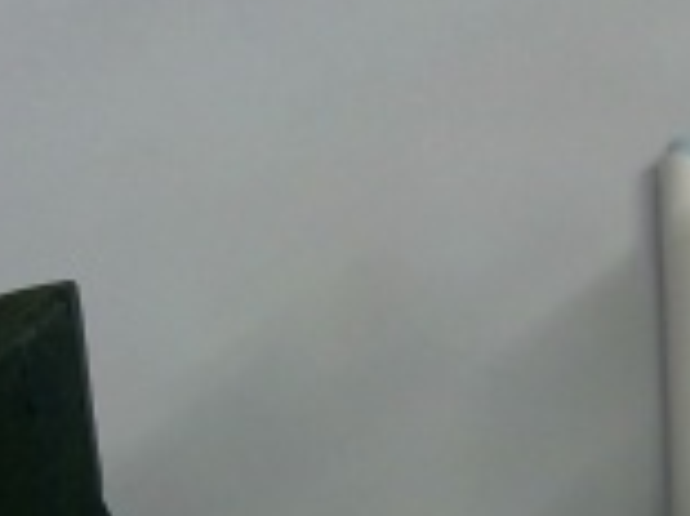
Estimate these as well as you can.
### Give the 3D distance separating pixel 398,55 and pixel 15,135.
A. 18 cm B. 5 cm C. 9 cm D. 2 cm
C.

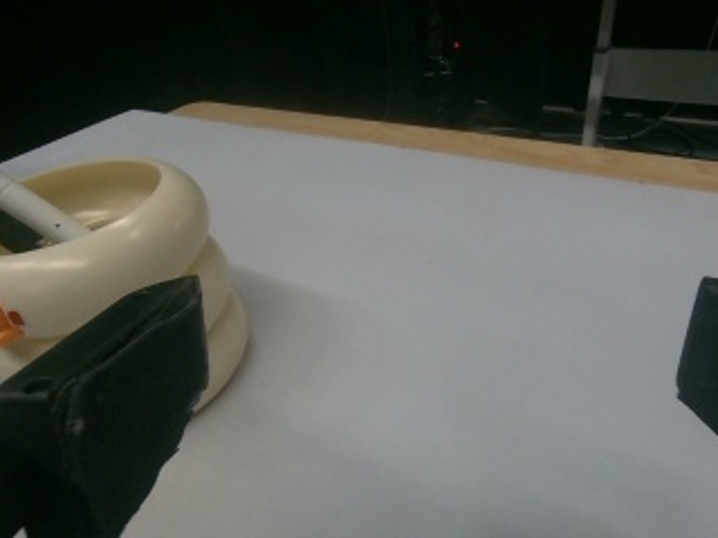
### Give the 3D distance separating pixel 90,158 and pixel 108,234.
A. 41 cm B. 22 cm
A.

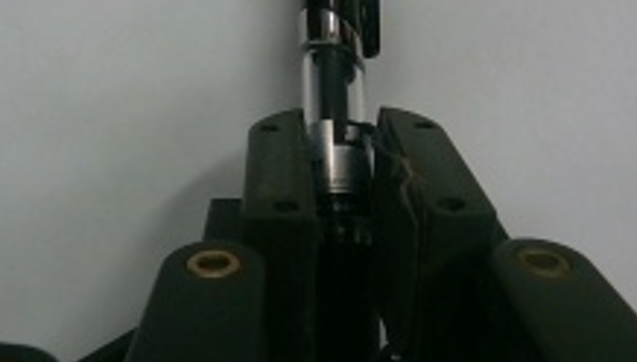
### Give the 3D distance separating pixel 393,235 and pixel 281,302. A rough figure will do.
2 cm.

